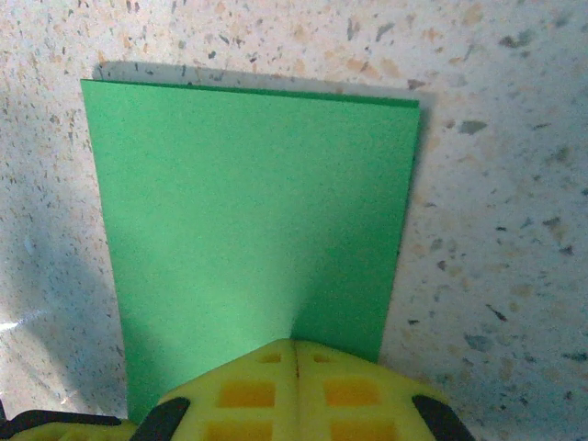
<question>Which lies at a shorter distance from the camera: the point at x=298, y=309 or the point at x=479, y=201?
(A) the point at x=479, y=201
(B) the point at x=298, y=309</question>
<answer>(A) the point at x=479, y=201</answer>
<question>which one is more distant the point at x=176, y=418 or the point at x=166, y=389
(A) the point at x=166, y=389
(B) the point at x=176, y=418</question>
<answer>(A) the point at x=166, y=389</answer>
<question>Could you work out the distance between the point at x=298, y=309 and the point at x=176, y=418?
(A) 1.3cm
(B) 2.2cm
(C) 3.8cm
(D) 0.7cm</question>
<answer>(C) 3.8cm</answer>
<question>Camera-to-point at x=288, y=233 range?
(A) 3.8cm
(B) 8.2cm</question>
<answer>(B) 8.2cm</answer>
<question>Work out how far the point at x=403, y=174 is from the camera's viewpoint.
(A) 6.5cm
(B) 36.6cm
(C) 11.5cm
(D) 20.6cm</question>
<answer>(A) 6.5cm</answer>
